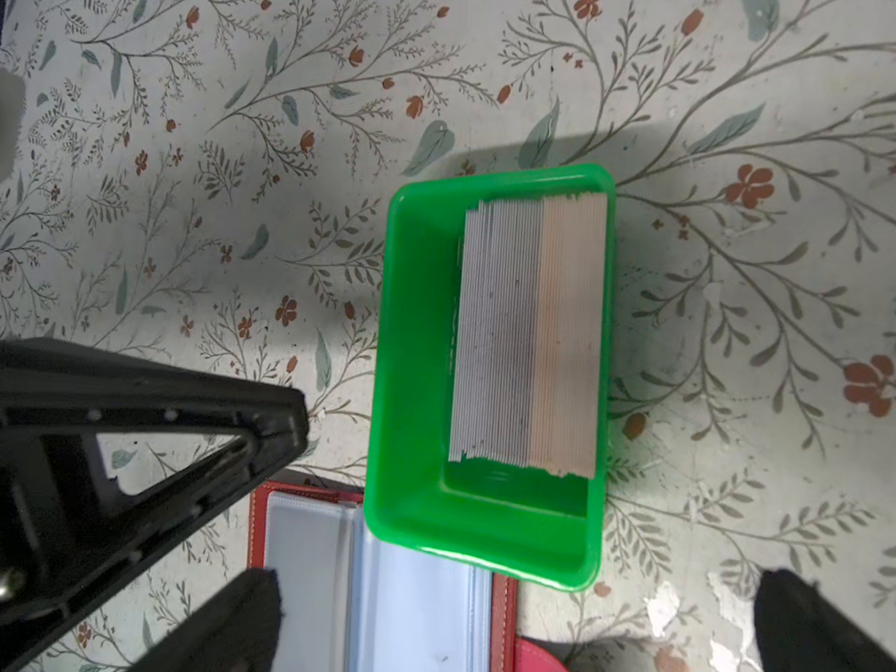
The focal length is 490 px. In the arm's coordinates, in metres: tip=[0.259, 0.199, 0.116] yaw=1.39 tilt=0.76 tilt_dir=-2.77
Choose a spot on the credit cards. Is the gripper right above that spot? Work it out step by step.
Credit cards: at (530, 336)
Spot straight below the gripper: (638, 498)
Gap right in the image ≈ -0.023 m
Gap up in the image ≈ 0.055 m
Image right, in the arm's axes = (cos(yaw), sin(yaw)) = (cos(1.39), sin(1.39)) = (0.180, 0.984)
Image up, in the arm's axes = (-sin(yaw), cos(yaw)) = (-0.984, 0.180)
Move = gap right * image right + gap up * image up = -0.023 * (0.180, 0.984) + 0.055 * (-0.984, 0.180) = (-0.058, -0.013) m
Goal = tip + move = (0.259, 0.199) + (-0.058, -0.013) = (0.201, 0.186) m
Length of the move = sqrt((-0.058)^2 + (-0.013)^2) = 0.059 m
Lined up (within 0.02 m)? 0.059 >= 0.02, so no
